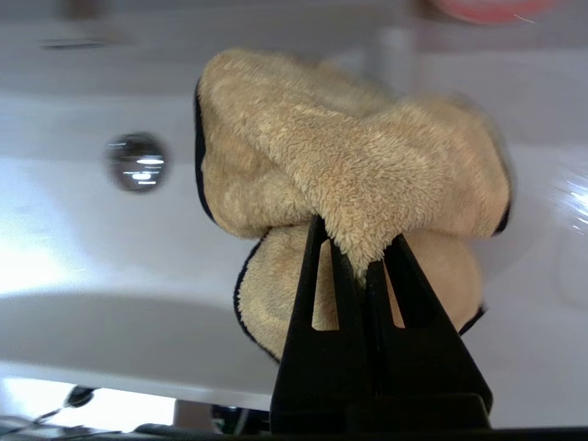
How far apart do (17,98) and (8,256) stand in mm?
199

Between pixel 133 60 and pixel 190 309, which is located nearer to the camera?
pixel 133 60

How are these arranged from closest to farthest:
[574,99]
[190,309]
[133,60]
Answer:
1. [574,99]
2. [133,60]
3. [190,309]

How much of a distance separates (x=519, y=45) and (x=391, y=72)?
0.102 metres

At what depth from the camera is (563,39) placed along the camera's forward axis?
0.939 feet

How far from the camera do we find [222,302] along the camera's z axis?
1.411ft

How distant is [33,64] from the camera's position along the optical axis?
39.0cm

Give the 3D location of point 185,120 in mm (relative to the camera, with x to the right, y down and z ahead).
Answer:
(-111, -103, 418)

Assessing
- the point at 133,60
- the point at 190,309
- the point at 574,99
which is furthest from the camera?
the point at 190,309

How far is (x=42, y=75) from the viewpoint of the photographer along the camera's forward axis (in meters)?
0.407

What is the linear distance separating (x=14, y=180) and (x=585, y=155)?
0.619 meters

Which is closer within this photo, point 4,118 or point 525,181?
point 525,181

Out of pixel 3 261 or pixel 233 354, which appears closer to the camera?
pixel 233 354

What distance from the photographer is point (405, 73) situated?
0.319m

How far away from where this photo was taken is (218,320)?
426 mm

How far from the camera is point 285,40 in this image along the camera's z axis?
30.9 cm

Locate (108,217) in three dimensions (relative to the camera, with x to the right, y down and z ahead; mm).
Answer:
(-220, -4, 487)

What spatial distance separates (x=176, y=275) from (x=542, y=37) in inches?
16.43

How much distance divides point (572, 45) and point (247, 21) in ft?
0.826

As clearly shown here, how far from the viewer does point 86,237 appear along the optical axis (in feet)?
1.636

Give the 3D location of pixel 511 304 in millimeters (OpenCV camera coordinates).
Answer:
(183, 70, 317)

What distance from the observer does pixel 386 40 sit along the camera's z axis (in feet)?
1.032

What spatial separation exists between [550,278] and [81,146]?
51.6 centimetres
